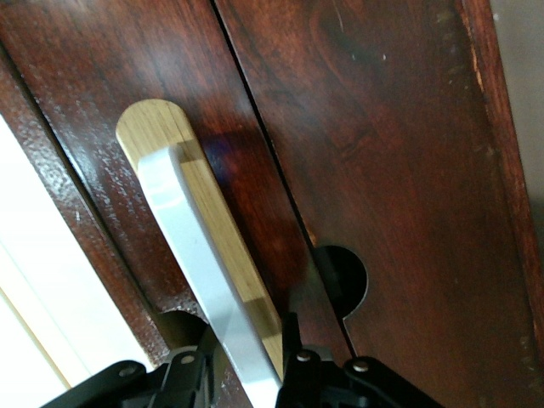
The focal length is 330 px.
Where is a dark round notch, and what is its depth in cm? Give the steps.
Position in the image: (344, 276)
Edge pixels: (323, 285), (365, 269)
Size in pixels = sqrt((365 - 323)**2 + (285 - 269)**2) = 45 px
Physical size ~ 2.2 cm
Distance from the camera = focal length * physical size / size in pixels = 330 * 2.2 / 45 = 16.1 cm
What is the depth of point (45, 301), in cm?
15.0
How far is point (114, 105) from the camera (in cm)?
13.4
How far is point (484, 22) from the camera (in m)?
0.141
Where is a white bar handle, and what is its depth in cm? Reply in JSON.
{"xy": [200, 263], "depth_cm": 11.7}
